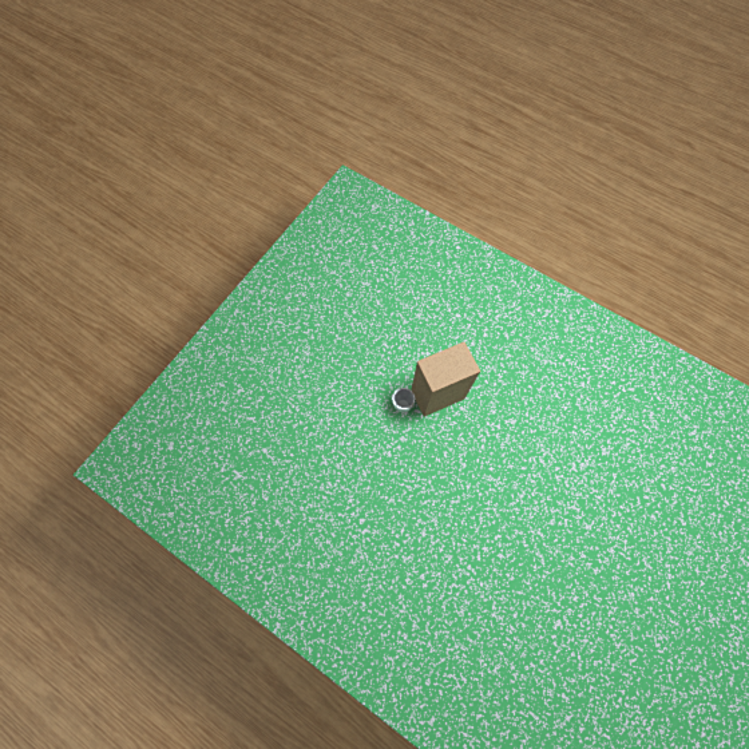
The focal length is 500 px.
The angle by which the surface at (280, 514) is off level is 0 deg.
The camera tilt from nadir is 20 deg.
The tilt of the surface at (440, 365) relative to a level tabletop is 0 deg.
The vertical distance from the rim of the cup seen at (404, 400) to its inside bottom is 2.2 inches.
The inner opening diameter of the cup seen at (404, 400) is 1.8 inches.
